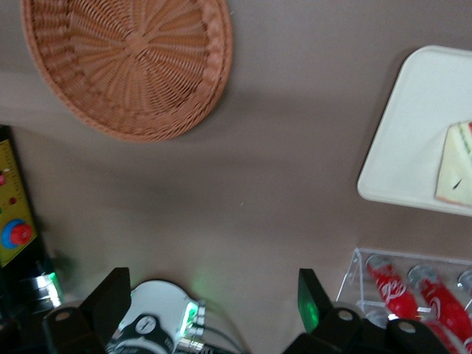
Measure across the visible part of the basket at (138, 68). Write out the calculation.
Actual size: about 28.4 cm
Edge pixels: (40, 70), (228, 70)
Apparent size = 228 - 40 = 188 px
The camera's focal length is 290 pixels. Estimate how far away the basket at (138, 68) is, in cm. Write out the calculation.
Distance from the camera = focal length * actual size / apparent size = 290 * 28.4 / 188 = 43.8 cm
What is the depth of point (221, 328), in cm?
76.8
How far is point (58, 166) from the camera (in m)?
0.567
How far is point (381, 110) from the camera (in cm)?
47.0
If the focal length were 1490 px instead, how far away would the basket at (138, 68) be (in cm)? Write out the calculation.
Distance from the camera = focal length * actual size / apparent size = 1490 * 28.4 / 188 = 225.1 cm
